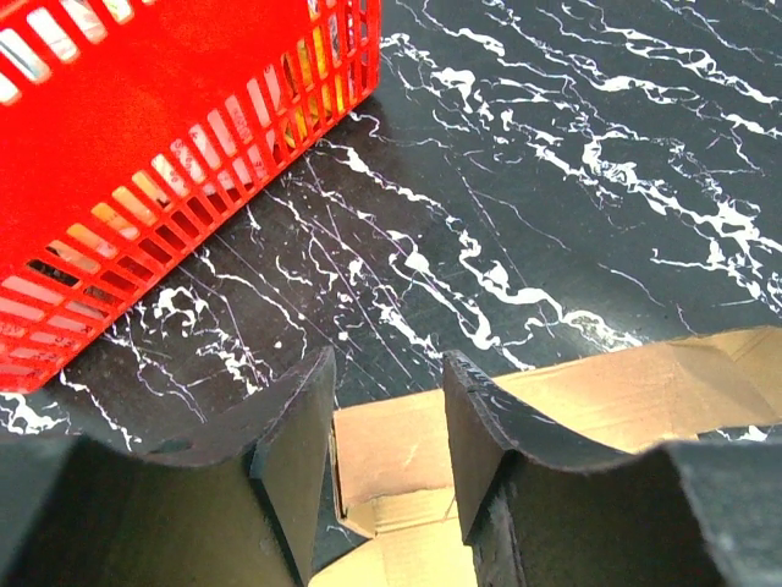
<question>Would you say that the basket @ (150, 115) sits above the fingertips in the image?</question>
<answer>yes</answer>
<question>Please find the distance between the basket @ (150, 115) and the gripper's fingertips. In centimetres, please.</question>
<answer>about 21.2 centimetres</answer>
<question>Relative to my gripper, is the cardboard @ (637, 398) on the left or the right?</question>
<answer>right</answer>
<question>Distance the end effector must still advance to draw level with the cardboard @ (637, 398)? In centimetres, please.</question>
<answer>about 2.9 centimetres</answer>
